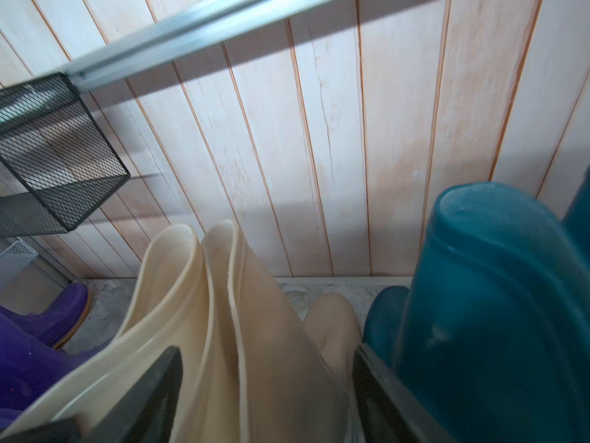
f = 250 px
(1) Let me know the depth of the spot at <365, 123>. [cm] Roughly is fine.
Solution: 31 cm.
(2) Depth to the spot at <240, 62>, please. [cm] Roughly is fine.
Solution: 29 cm.
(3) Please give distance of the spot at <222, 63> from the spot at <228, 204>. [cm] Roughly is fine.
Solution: 21 cm.
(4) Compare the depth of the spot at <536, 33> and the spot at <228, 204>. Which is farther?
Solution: The spot at <228, 204>.
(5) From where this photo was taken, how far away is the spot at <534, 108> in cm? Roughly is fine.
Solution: 28 cm.
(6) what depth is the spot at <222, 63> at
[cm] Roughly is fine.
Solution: 29 cm.
